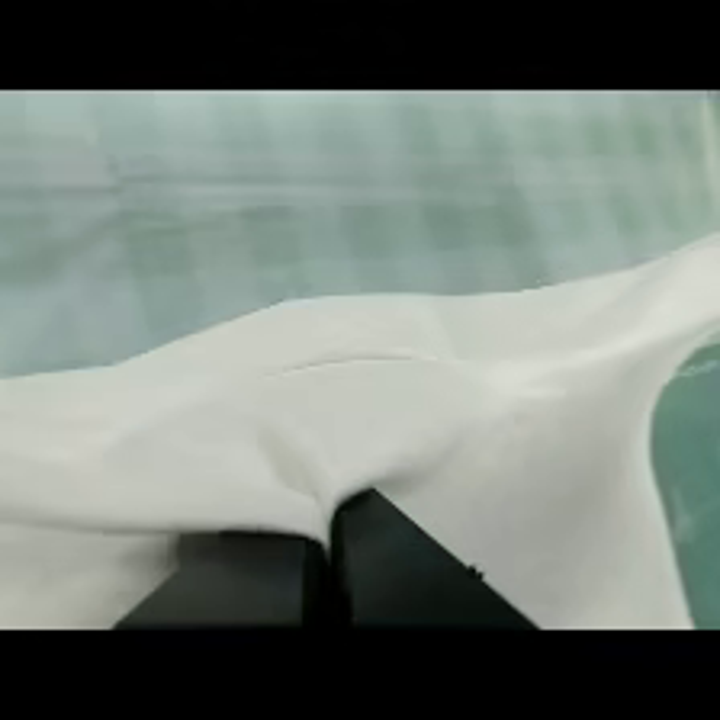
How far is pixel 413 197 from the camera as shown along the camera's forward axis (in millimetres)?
572

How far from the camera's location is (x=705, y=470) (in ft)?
2.188

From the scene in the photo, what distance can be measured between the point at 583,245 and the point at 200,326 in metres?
0.376

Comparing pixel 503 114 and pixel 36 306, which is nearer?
pixel 36 306

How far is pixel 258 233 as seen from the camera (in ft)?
1.603

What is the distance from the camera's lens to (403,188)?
0.569m

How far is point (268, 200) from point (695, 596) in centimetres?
45.0

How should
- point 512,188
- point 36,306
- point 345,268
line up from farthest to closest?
point 512,188, point 345,268, point 36,306

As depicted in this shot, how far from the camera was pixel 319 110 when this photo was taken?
543mm

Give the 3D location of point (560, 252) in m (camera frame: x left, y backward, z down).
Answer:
(-0.190, -0.650, -0.101)

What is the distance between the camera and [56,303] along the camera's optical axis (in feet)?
1.331

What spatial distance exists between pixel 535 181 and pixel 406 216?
0.159m

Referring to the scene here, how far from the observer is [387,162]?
1.863 feet

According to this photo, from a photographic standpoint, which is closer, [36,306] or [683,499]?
[36,306]

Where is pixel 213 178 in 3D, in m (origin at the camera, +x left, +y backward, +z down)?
(0.076, -0.481, -0.121)

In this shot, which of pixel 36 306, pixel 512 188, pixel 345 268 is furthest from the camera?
pixel 512 188

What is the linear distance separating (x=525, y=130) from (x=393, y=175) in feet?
0.566

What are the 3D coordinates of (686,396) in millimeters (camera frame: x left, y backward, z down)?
(-312, -686, 22)

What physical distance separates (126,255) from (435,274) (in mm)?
229

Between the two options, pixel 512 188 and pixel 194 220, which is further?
pixel 512 188

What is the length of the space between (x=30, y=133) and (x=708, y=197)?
2.243ft

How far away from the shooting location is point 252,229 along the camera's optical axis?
0.486m

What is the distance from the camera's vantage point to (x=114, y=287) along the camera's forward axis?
1.398ft
